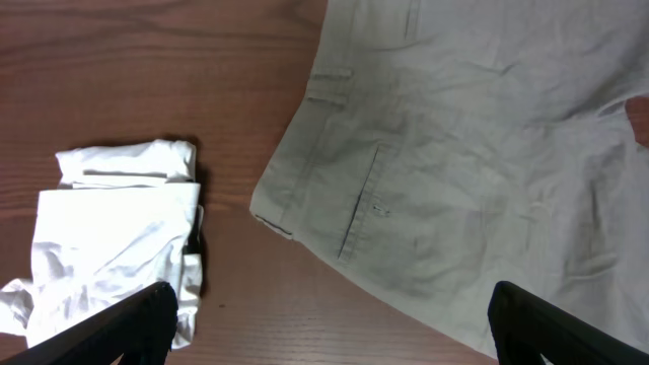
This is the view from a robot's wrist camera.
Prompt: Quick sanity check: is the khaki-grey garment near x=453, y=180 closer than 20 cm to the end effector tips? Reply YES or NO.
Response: NO

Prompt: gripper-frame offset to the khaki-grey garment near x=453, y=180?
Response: right: 14.3 cm, then down: 9.0 cm, then forward: 26.4 cm

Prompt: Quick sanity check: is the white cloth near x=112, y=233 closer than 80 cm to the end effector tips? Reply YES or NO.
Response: YES

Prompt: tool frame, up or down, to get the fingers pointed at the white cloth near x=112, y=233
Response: down

